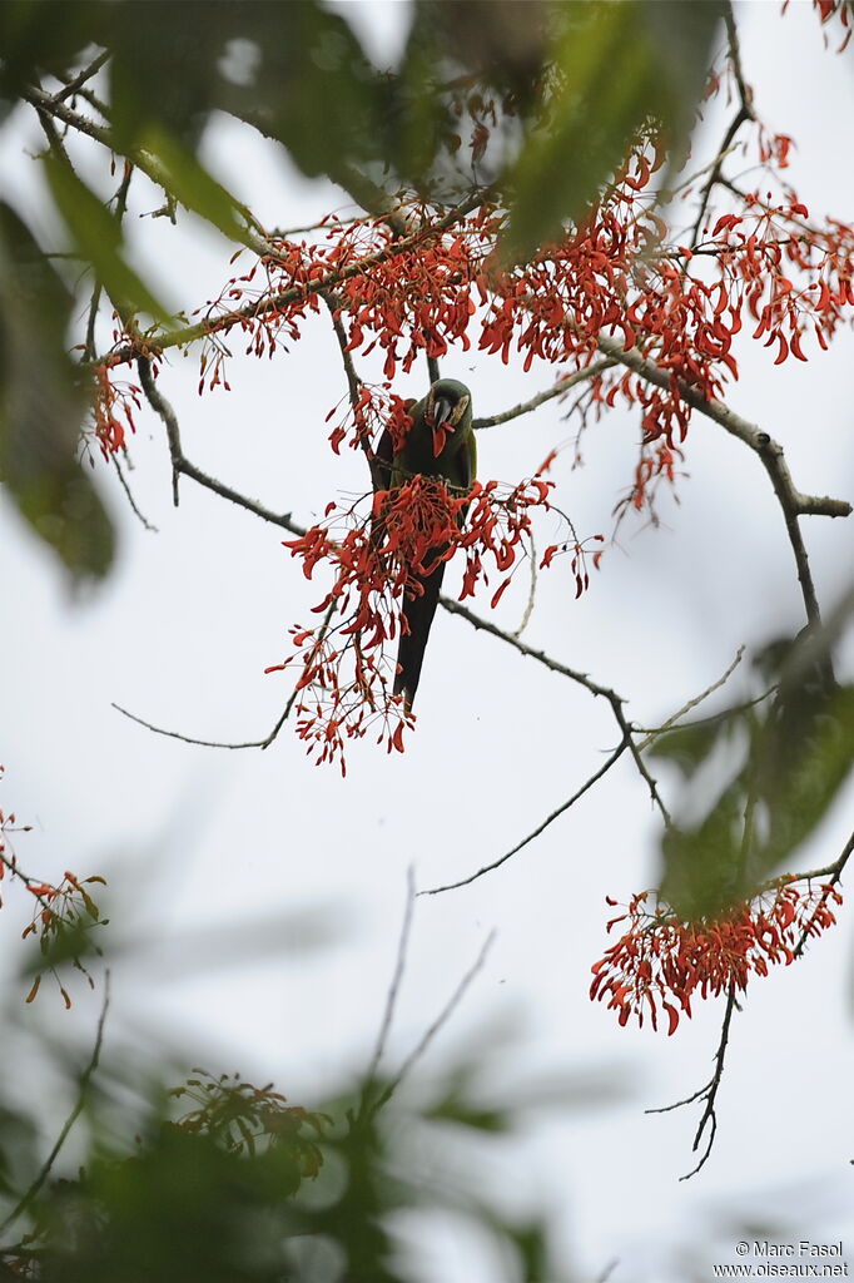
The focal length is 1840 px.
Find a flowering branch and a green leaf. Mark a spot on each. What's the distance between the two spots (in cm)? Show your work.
Flowering branch: at (759, 447), depth ≈ 228.9 cm
Green leaf: at (100, 241), depth ≈ 115.5 cm
Gap in the image plane ≈ 61.8 cm
Depth gap = 228.9 - 115.5 = 113.4 cm
Total distance = sqrt(gap in the image plane^2 + depth gap^2) = sqrt(61.8^2 + 113.4^2) = 129.1 cm
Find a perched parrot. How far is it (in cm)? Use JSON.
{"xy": [427, 459], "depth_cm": 256.5}
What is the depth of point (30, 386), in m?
1.14
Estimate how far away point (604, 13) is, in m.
1.18
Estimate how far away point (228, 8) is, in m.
1.17
